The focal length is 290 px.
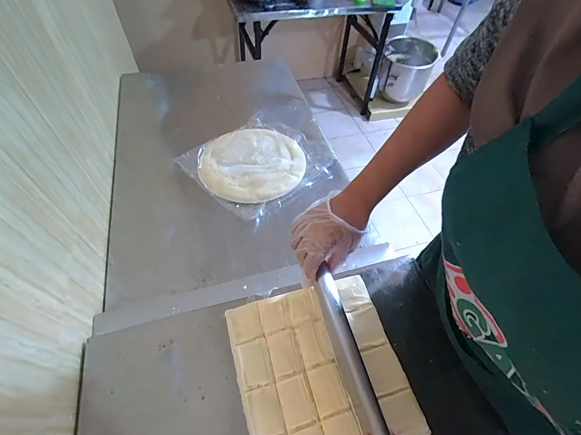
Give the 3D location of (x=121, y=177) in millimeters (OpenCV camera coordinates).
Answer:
(-495, -119, 857)

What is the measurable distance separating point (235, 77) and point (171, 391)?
106.2 centimetres

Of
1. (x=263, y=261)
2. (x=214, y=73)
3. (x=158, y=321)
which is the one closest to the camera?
(x=158, y=321)

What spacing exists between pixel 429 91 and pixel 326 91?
2.100 metres

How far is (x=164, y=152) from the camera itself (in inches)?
40.02

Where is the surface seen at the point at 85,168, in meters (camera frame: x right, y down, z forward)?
(-0.433, -0.105, 0.619)

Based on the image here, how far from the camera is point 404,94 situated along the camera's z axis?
6.857 feet

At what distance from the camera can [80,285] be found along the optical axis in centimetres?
50.5

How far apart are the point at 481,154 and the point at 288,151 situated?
615 mm

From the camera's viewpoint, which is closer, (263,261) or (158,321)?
(158,321)

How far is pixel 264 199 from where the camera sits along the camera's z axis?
2.353ft

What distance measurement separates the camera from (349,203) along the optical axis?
0.432 m

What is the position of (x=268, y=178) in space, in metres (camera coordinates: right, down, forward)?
(-0.055, -0.097, 0.737)

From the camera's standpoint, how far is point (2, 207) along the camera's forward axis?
0.364 m

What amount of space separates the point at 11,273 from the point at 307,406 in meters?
0.425

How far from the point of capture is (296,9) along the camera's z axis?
4.971 ft

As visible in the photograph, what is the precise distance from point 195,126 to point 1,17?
2.147 ft

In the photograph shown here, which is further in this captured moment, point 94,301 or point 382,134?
point 382,134

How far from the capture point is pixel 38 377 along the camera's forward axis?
1.204 ft

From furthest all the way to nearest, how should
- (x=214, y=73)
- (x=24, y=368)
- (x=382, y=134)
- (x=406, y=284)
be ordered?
1. (x=382, y=134)
2. (x=214, y=73)
3. (x=406, y=284)
4. (x=24, y=368)

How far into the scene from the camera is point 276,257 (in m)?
0.639

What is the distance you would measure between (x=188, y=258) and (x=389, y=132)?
74.21 inches

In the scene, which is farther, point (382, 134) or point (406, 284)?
point (382, 134)
